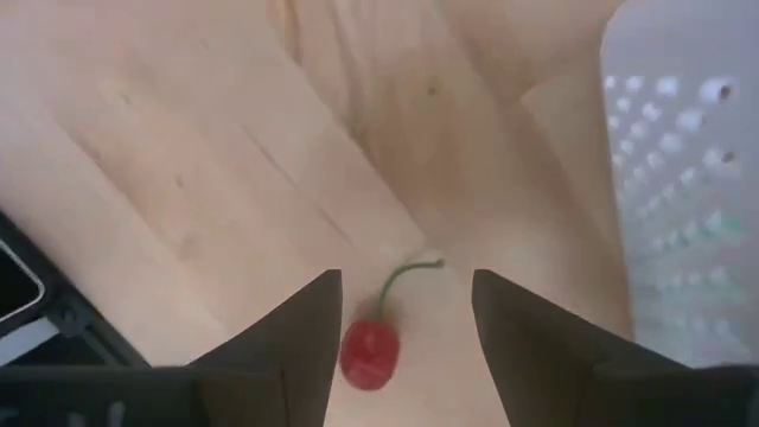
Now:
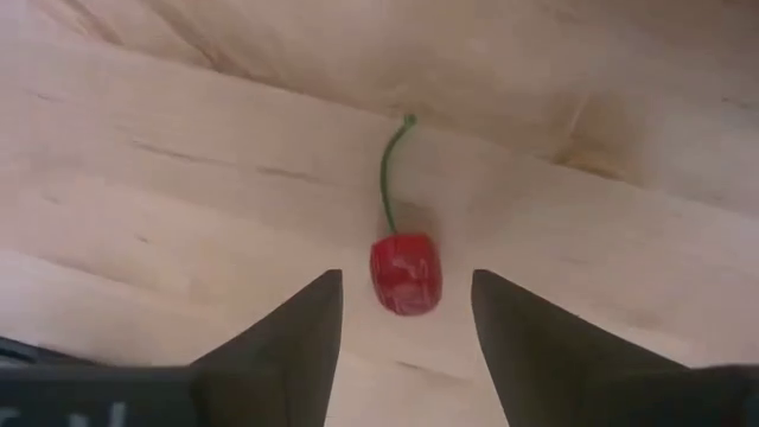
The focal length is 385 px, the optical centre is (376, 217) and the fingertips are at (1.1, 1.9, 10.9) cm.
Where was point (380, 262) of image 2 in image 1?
[357, 338]
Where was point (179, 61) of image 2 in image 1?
[331, 109]
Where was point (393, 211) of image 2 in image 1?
[386, 299]
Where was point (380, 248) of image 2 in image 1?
[360, 327]
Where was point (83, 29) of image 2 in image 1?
[283, 33]
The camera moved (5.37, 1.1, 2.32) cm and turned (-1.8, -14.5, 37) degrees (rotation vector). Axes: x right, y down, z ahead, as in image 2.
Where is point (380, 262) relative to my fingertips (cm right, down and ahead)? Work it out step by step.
In image 1: (357, 338)
Lens distortion: small
Without the rotation = (357, 338) rotated by (1.8, 14.5, -37) degrees = (525, 286)
Parallax in x = 525 − 380 = 145 px
Pixels from centre = 525 − 376 = 149 px
Depth = (focal length × move right − pixels from centre × move ahead) ÷ parallax = (385 × 5.37 − 149 × 2.32) ÷ 145 = (2067.45 − 345.68) ÷ 145 = 1721.77 ÷ 145 = 11.9 cm
Right of the camera = (x − centre x) × depth ÷ focal length = (380 − 376) × 11.9 ÷ 385 = 0.1 cm
Down from the camera = (y − centre y) × depth ÷ focal length = (262 − 217) × 11.9 ÷ 385 = 1.4 cm
From the fingertips = (right, down, depth) − fingertips = (0.1, 1.4, 11.9) − (1.1, 1.9, 10.9) = (-1.0, -0.5, 1.0) cm
Between the fingers? maybe
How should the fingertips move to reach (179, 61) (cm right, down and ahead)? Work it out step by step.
In image 1: (331, 109)
Lens distortion: small
Without the rotation = (331, 109) rotated by (1.8, 14.5, -37) degrees = (363, 117)
Parallax in x = 363 − 179 = 184 px
Pixels from centre = 363 − 376 = -13 px
Depth = (focal length × move right − pixels from centre × move ahead) ÷ parallax = (385 × 5.37 − (-13) × 2.32) ÷ 184 = (2067.45 − (-30.16)) ÷ 184 = 2097.61 ÷ 184 = 11.4 cm
Right of the camera = (x − centre x) × depth ÷ focal length = (179 − 376) × 11.4 ÷ 385 = -5.8 cm
Down from the camera = (y − centre y) × depth ÷ focal length = (61 − 217) × 11.4 ÷ 385 = -4.6 cm
From the fingertips = (right, down, depth) − fingertips = (-5.8, -4.6, 11.4) − (1.1, 1.9, 10.9) = (-6.9, -6.5, 0.5) cm
Between the fingers? no
